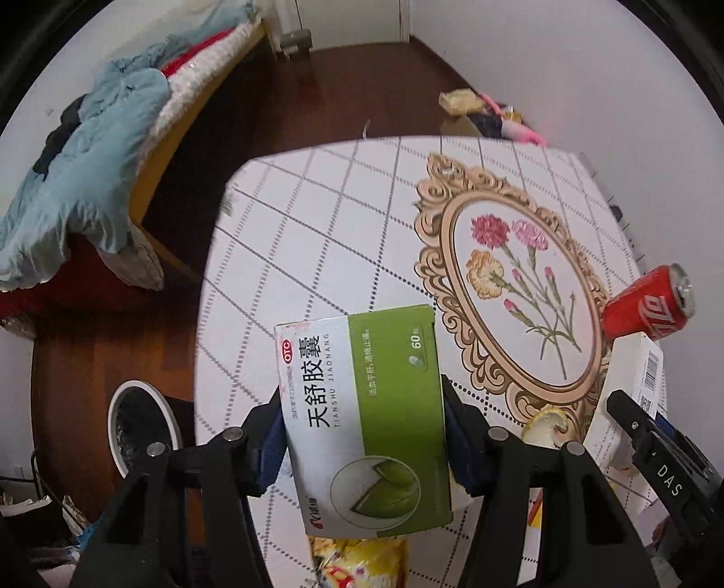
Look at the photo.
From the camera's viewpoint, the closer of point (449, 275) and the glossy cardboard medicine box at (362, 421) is the glossy cardboard medicine box at (362, 421).
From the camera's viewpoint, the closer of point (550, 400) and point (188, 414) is point (550, 400).
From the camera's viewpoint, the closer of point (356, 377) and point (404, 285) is point (356, 377).
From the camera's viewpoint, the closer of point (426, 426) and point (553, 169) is point (426, 426).
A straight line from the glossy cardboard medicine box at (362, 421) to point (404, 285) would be 18.3 centimetres long.
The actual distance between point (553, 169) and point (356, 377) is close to 42.4 centimetres.
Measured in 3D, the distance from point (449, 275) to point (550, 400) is 15.9 centimetres.
